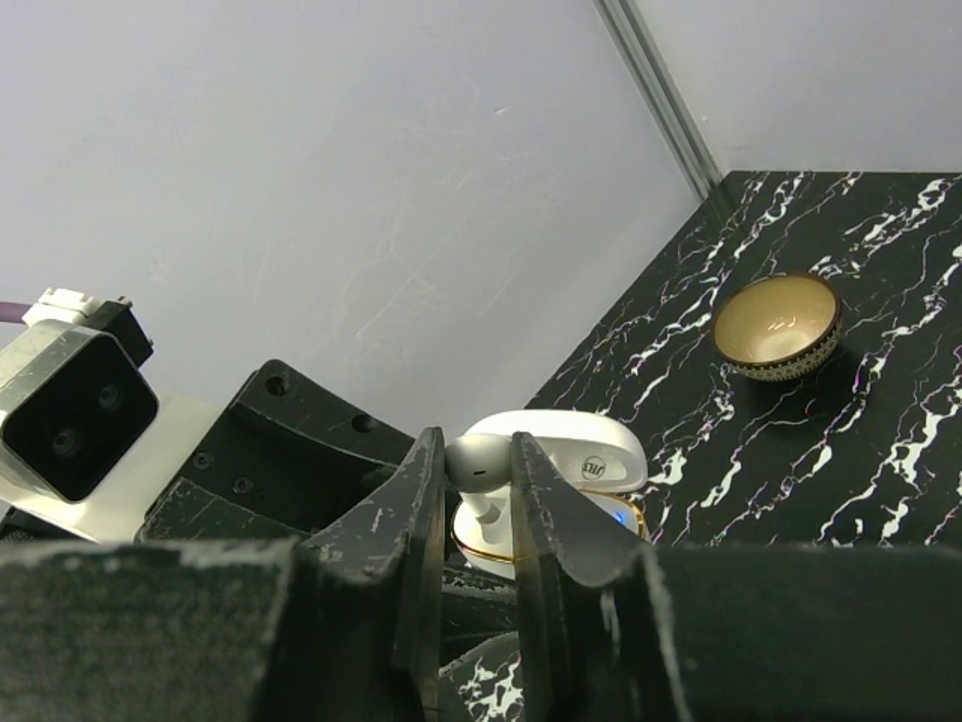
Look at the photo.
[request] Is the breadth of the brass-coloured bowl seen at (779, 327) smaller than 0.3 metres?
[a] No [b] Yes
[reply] [b]
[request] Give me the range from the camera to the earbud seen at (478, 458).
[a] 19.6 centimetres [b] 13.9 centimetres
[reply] [b]
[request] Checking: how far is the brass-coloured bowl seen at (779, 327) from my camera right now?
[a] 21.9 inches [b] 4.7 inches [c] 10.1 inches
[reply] [a]
